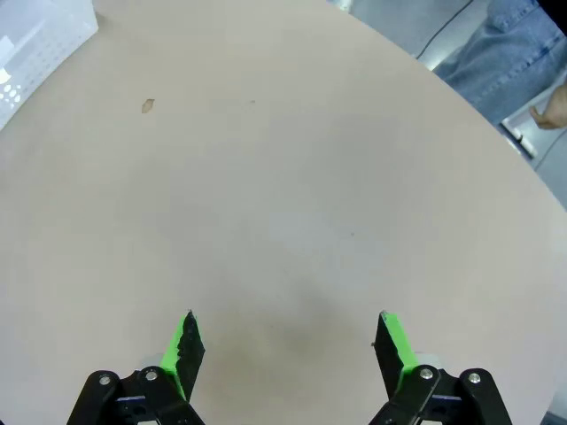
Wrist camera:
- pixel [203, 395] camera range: 22 cm
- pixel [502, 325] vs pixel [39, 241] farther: pixel [502, 325]
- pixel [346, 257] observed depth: 26 cm
